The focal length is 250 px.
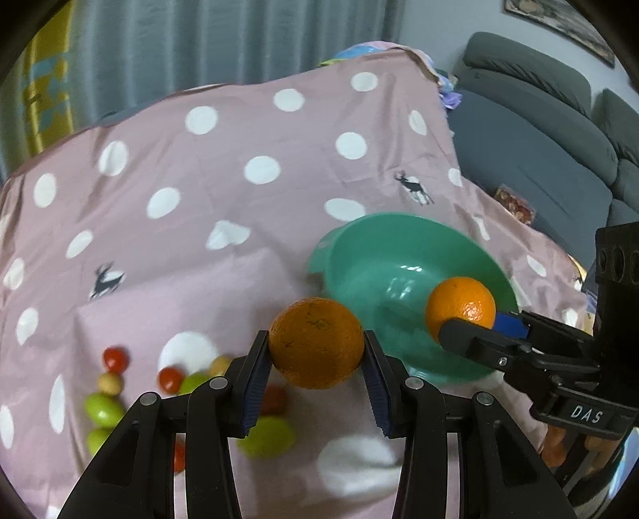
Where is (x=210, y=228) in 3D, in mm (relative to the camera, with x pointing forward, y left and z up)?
(340, 160, 66)

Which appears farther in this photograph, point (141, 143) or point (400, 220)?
point (141, 143)

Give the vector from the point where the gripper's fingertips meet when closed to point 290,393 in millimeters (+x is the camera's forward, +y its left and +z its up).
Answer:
(64, 24, -69)

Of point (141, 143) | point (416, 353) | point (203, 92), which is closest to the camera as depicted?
point (416, 353)

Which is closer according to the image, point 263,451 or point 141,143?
point 263,451

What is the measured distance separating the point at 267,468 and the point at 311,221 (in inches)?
12.99

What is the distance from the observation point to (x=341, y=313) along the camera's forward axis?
105mm

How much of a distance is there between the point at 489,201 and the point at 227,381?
2.210 feet

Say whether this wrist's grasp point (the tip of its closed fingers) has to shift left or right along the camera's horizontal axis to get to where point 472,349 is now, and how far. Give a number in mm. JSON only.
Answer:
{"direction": "right", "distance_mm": 79}

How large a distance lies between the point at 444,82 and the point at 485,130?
197mm

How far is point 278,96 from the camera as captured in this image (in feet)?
1.470

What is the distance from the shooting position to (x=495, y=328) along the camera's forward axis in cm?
13.5

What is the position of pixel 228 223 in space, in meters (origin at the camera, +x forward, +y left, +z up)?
(0.341, 0.131, 0.072)

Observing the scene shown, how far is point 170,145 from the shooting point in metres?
0.378

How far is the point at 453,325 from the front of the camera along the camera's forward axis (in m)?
0.111

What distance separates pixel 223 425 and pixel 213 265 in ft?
0.738

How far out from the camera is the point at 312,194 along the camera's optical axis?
1.402 feet

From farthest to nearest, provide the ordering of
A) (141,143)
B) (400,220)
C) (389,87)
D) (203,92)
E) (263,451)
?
(389,87), (203,92), (141,143), (400,220), (263,451)

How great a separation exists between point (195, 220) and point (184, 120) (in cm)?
24.1

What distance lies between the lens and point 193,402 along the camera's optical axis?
0.065 m

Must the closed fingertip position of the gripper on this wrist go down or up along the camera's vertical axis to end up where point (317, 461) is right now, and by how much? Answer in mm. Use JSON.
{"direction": "down", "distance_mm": 119}

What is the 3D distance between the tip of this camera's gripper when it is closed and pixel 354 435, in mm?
99

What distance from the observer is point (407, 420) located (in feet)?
0.211

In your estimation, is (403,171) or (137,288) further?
(403,171)

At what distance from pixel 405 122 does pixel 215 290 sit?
533 mm

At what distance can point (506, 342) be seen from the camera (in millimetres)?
92

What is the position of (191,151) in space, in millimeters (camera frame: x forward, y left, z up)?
(397, 248, 238)
